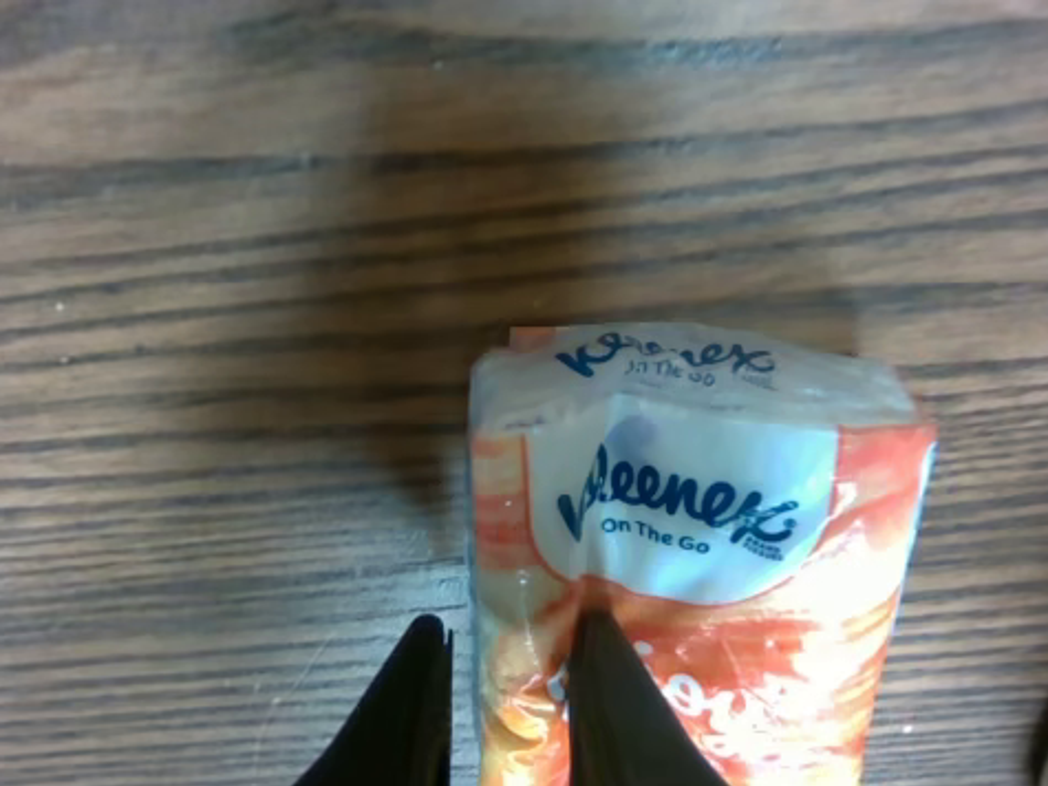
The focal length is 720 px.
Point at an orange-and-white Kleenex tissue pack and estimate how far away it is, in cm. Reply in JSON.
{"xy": [702, 455], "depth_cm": 8.0}
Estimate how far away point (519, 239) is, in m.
0.091
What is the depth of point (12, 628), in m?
0.113
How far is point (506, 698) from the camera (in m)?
0.087
